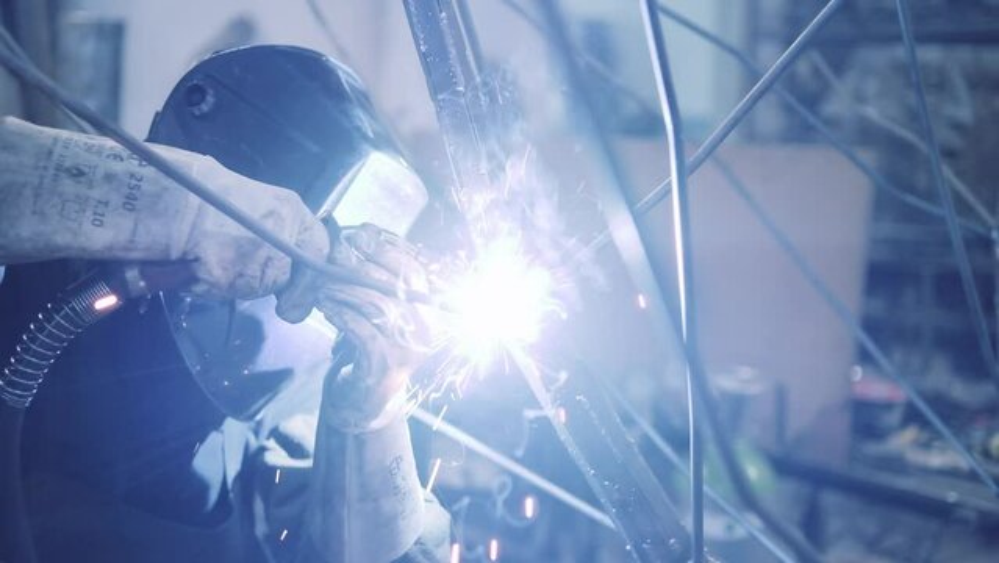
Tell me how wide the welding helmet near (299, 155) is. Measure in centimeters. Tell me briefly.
The welding helmet near (299, 155): about 24.0 cm.

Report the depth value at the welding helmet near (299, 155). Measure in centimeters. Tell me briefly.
Estimated at 98.1 cm.

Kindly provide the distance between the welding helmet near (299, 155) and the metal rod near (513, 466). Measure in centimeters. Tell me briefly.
I'd say 32.9 cm.

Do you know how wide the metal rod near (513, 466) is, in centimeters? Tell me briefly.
1.0 cm, roughly.

